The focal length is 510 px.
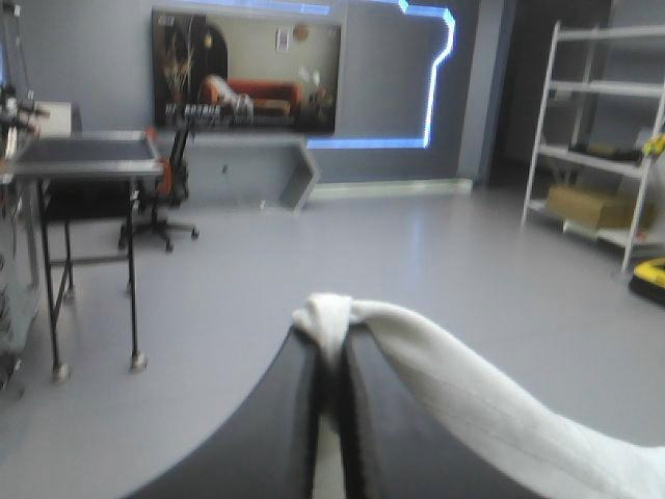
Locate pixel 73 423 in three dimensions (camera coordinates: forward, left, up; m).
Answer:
(1.759, 0.863, -0.677)

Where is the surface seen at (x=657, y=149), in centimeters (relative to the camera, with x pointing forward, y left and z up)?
(330.6, -209.2, 47.6)

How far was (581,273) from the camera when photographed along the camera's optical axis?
3.351m

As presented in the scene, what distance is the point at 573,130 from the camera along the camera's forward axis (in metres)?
4.343

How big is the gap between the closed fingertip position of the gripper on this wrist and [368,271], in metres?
3.034

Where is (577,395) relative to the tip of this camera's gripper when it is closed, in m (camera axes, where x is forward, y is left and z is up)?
(1.970, -1.000, -0.660)

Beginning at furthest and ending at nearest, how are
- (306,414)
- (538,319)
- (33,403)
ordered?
(538,319), (33,403), (306,414)

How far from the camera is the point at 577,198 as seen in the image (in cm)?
403.2

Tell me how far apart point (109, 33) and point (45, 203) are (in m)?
1.739

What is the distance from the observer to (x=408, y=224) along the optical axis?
4068 millimetres

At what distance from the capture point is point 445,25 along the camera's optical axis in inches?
168.05

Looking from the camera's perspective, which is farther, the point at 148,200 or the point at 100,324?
the point at 148,200

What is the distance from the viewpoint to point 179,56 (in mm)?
3462

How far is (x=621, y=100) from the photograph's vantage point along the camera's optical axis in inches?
157.63

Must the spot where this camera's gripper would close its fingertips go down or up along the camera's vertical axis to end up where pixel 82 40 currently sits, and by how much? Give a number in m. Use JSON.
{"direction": "up", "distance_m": 1.206}

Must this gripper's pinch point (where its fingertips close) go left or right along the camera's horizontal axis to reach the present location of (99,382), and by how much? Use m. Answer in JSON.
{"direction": "left", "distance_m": 0.878}

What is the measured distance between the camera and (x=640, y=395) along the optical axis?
2122 millimetres

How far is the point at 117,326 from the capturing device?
238.1 centimetres

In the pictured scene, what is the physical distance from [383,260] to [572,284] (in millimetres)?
1150

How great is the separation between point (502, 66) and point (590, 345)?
2816mm

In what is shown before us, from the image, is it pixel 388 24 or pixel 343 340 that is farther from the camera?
pixel 388 24

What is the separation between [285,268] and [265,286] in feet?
0.894

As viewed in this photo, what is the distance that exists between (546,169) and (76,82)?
392.9 centimetres

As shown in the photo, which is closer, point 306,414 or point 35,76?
point 306,414

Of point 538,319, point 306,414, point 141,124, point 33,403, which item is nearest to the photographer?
point 306,414

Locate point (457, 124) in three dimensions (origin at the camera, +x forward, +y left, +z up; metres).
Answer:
(4.645, -1.166, 0.900)

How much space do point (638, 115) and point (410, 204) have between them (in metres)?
1.853
